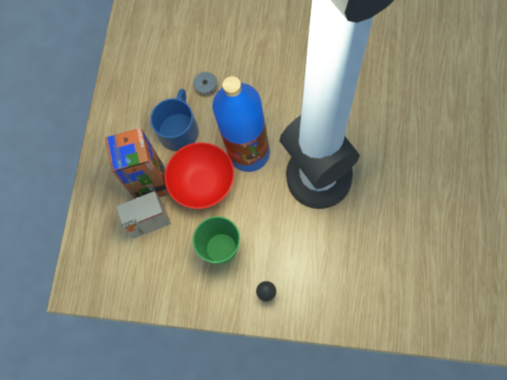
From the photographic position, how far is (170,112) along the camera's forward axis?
1.49m

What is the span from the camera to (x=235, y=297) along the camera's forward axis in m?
1.37

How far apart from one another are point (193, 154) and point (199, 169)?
1.34 inches

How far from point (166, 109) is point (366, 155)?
0.43 metres

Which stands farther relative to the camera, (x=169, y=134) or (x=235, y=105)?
(x=169, y=134)

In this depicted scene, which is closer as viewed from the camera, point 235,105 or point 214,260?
point 235,105

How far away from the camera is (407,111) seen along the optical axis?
4.791ft

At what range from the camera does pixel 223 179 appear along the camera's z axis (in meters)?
1.44

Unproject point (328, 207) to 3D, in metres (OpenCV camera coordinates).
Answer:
(0.151, 0.036, 1.404)

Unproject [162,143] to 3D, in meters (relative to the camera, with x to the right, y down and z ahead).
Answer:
(-0.193, -0.098, 1.474)

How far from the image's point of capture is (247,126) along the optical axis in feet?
4.05

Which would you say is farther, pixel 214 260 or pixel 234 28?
pixel 234 28

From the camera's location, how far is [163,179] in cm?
140.4

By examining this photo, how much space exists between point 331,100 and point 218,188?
474 mm

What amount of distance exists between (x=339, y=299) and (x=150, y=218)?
398mm

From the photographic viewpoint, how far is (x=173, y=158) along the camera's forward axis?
4.678 feet

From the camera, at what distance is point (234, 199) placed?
1433 millimetres
